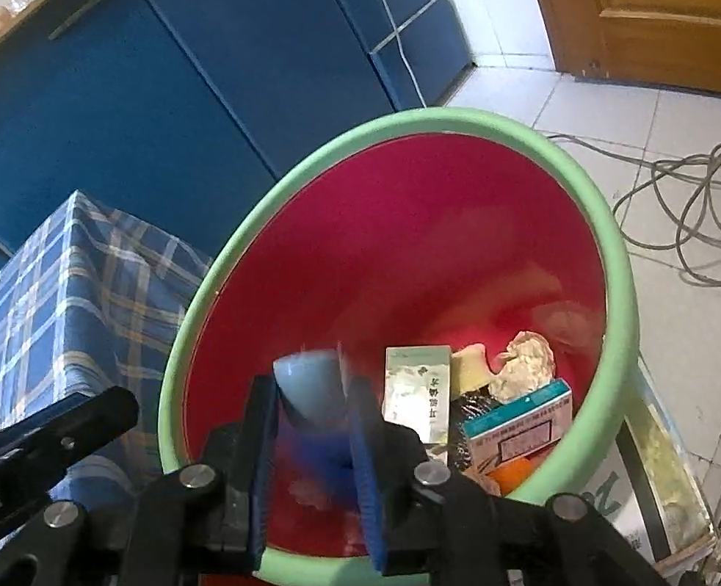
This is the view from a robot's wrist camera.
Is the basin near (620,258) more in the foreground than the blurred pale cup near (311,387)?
no
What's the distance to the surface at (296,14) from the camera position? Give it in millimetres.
805 mm
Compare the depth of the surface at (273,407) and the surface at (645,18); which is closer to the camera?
the surface at (273,407)
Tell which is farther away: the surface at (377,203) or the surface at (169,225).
the surface at (169,225)
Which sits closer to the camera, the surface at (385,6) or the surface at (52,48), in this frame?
the surface at (52,48)
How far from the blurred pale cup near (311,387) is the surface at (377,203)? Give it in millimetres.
195 mm
